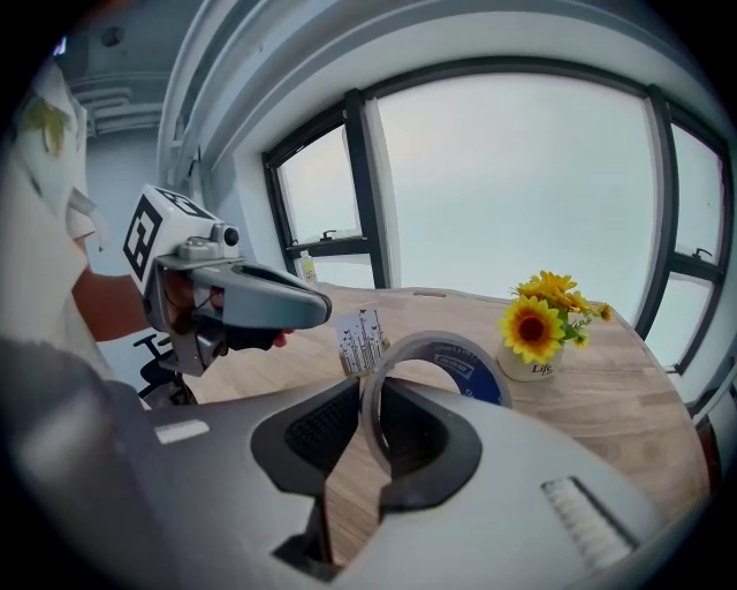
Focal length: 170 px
What is the Euclidean distance between the spot at <498, 301> and the spot at <266, 224>?
(A) 35.6in (B) 20.0in (C) 11.3in (D) 63.1in

D

Is the spot at <465, 150> farther from the camera than the spot at <498, 301>?
(A) No (B) Yes

B

Give me the range from the camera to the spot at <491, 146>.
(A) 10.0in (B) 4.6in (C) 47.0in (D) 21.7in

D

